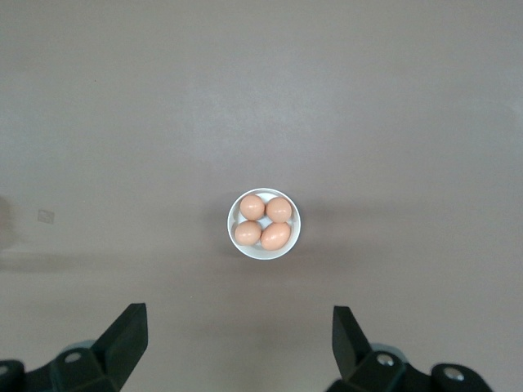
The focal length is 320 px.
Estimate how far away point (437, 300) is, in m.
0.572
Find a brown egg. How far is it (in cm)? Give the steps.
Position in the image: (274, 236)
Edge pixels: (261, 236), (288, 236)
Size in the image = 288 - 261 = 27 px
Real size: about 4.4 cm
Distance from the camera = focal length * real size / size in the image = 320 * 4.4 / 27 = 52.1 cm
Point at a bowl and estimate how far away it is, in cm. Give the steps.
Position in the image: (255, 251)
Edge pixels: (227, 223), (300, 223)
Size in the image = 300 - 227 = 73 px
Real size: about 12.1 cm
Distance from the camera = focal length * real size / size in the image = 320 * 12.1 / 73 = 53.0 cm
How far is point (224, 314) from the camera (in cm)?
58.8
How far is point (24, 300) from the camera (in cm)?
59.6
